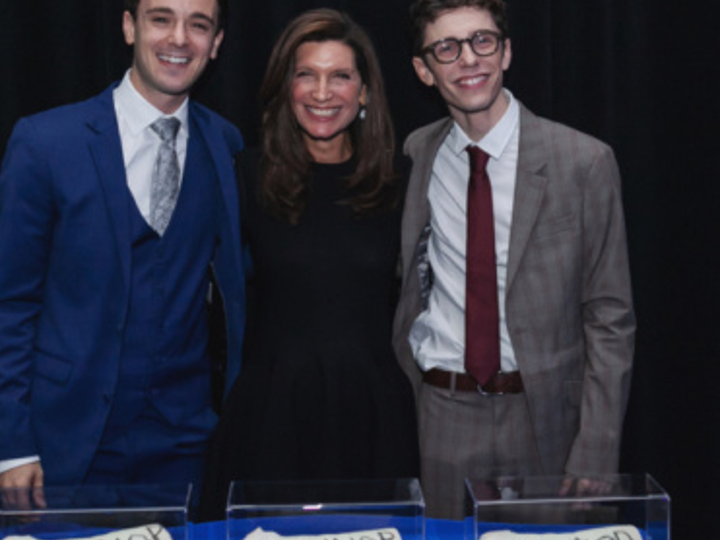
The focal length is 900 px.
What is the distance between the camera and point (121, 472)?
6.98 feet

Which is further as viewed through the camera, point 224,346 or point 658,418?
point 658,418

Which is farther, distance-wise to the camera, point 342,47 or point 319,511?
point 342,47

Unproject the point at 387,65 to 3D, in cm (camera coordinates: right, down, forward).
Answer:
(8, -64, 279)

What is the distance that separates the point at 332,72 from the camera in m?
2.13

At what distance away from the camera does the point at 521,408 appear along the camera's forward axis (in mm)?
2117

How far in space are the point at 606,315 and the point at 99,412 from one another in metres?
1.18

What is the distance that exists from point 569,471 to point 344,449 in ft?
1.71

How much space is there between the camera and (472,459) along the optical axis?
2141 mm

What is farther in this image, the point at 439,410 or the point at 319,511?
the point at 439,410

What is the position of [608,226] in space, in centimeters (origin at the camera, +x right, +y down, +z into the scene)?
(57, -10, 208)

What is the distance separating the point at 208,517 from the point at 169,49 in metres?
1.12

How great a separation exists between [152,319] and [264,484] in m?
0.84

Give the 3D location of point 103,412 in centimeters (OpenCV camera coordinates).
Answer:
(-58, 32, 203)

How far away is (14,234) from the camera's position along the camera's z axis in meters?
1.97

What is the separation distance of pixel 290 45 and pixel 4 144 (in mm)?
1119

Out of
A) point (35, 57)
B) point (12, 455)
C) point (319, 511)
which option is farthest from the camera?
point (35, 57)

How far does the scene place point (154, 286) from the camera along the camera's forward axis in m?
2.06

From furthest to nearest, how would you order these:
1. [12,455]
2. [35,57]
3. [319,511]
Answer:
[35,57]
[12,455]
[319,511]

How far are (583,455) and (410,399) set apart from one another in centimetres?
41

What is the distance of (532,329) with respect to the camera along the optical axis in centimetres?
207

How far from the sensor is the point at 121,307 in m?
2.02

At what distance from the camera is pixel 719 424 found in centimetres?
293
